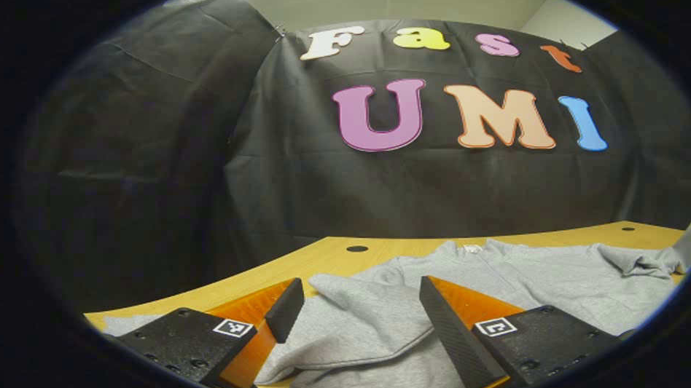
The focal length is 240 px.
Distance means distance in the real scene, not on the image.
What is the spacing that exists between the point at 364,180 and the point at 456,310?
2.109ft

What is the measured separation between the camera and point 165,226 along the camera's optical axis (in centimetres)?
50.6

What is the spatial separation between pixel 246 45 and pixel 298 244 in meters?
0.879

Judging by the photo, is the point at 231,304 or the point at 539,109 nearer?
the point at 231,304

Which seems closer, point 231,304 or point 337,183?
point 231,304

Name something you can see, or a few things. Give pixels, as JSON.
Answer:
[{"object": "garment", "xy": [526, 276]}]

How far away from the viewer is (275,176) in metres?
0.765

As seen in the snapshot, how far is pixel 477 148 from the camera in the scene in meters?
0.626

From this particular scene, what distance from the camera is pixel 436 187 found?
67.1cm

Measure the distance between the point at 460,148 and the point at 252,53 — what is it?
33.82 inches

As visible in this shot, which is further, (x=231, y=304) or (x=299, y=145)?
(x=299, y=145)

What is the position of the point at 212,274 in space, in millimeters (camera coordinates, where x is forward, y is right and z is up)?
(674, -471, -312)

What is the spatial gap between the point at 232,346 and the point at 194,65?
2.608ft

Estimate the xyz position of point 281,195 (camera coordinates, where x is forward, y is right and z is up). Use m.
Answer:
(0.772, -0.218, -0.005)

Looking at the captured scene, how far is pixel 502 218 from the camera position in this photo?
23.87 inches

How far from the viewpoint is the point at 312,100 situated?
29.82 inches

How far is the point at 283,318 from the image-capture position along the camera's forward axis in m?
0.110

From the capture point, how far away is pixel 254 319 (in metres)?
0.091
